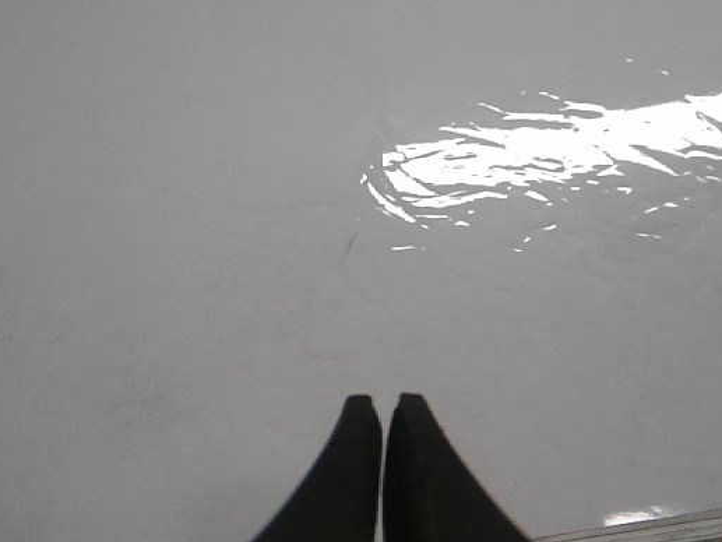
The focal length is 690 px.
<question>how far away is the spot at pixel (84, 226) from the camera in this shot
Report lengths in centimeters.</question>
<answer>30.1 centimeters</answer>
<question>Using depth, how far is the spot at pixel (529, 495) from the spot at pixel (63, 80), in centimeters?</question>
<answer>27.5 centimeters</answer>
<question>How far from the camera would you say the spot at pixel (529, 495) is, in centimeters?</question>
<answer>25.1 centimeters</answer>
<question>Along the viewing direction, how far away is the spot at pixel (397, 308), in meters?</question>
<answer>0.279 meters</answer>
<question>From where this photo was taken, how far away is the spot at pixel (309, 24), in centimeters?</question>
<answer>33.3 centimeters</answer>
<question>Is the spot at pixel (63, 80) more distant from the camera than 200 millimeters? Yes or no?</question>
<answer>yes</answer>
